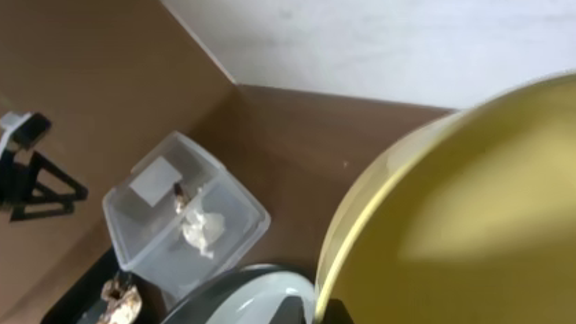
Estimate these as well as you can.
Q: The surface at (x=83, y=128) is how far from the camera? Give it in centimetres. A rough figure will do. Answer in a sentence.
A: The camera sees the surface at (x=83, y=128) at a depth of 103 centimetres.
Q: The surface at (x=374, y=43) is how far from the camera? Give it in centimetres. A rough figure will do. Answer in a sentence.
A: The camera sees the surface at (x=374, y=43) at a depth of 58 centimetres.
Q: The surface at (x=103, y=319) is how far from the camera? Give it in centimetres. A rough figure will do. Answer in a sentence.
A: The camera sees the surface at (x=103, y=319) at a depth of 72 centimetres.
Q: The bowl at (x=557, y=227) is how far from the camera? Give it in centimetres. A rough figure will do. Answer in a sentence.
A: The camera sees the bowl at (x=557, y=227) at a depth of 13 centimetres.
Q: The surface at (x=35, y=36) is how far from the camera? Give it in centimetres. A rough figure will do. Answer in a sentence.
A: The camera sees the surface at (x=35, y=36) at a depth of 95 centimetres.
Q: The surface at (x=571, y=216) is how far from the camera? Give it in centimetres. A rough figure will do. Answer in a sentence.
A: The camera sees the surface at (x=571, y=216) at a depth of 13 centimetres.
